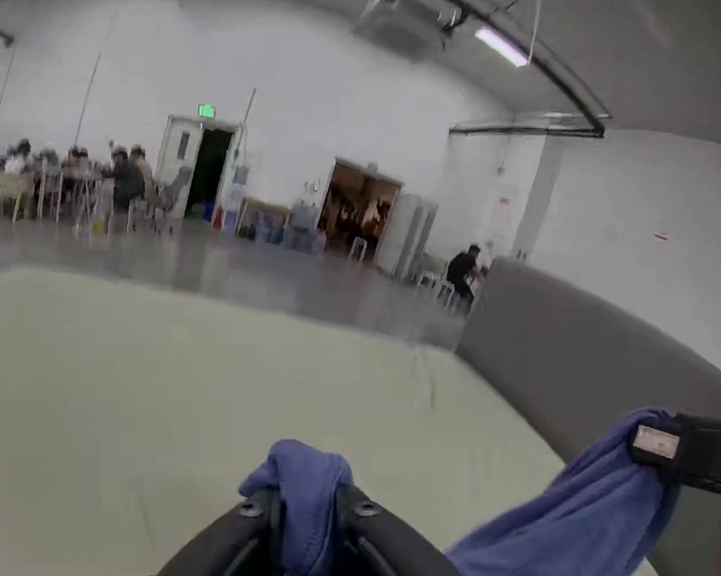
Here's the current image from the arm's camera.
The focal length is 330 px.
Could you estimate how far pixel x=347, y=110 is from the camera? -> 256.5 in
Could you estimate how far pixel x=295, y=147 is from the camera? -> 252.0 in
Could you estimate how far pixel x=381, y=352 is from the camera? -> 47.6 in
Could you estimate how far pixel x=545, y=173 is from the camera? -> 280.9 in
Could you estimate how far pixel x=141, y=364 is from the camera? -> 24.2 in
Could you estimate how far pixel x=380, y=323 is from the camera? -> 147.1 in
